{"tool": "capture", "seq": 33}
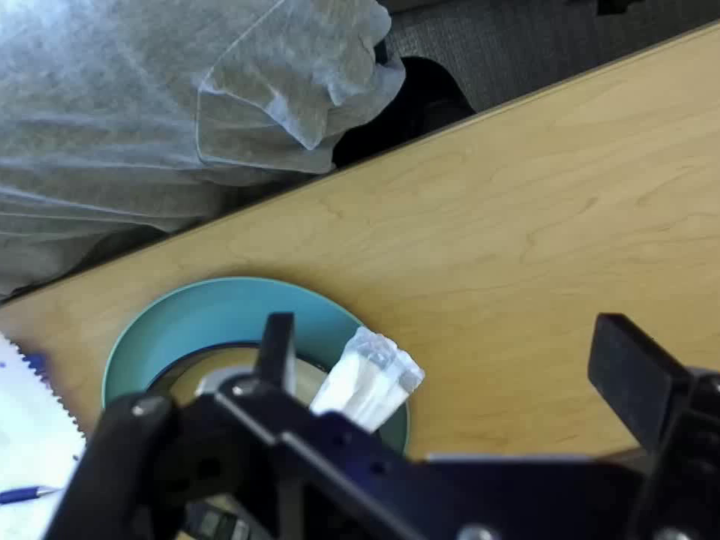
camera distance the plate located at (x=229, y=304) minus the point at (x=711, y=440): 354 mm.
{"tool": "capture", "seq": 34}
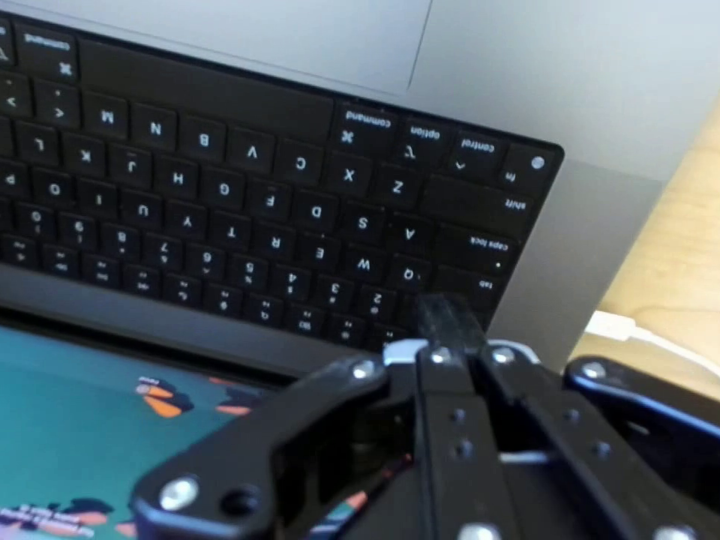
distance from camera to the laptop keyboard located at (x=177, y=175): 219 mm.
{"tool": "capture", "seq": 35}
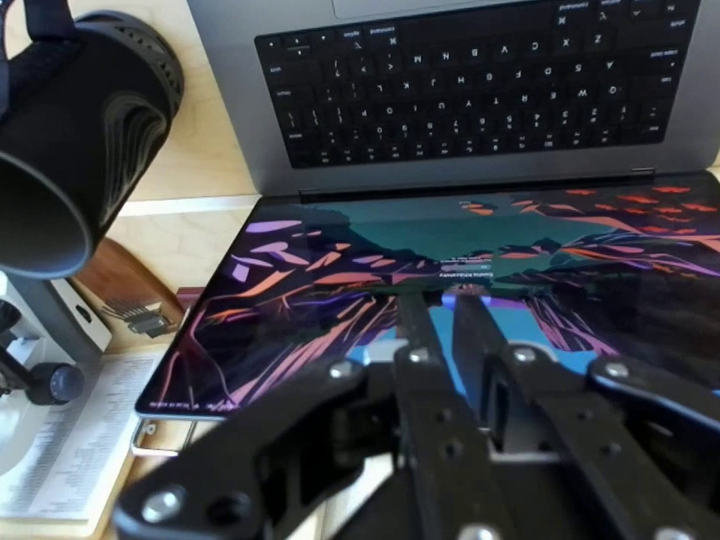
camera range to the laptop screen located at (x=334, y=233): 415 mm.
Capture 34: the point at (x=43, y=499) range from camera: 177 mm.
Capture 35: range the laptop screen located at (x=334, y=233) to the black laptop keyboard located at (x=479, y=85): 147 mm.
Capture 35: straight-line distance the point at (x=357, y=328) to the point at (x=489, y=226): 137 mm.
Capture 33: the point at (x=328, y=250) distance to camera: 433 mm.
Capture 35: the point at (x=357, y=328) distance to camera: 322 mm.
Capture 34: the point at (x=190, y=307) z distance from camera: 255 mm.
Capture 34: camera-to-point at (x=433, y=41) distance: 184 mm.
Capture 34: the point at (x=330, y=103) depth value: 198 mm.
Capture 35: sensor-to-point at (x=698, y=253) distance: 344 mm.
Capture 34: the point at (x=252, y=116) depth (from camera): 204 mm.
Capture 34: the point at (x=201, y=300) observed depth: 253 mm.
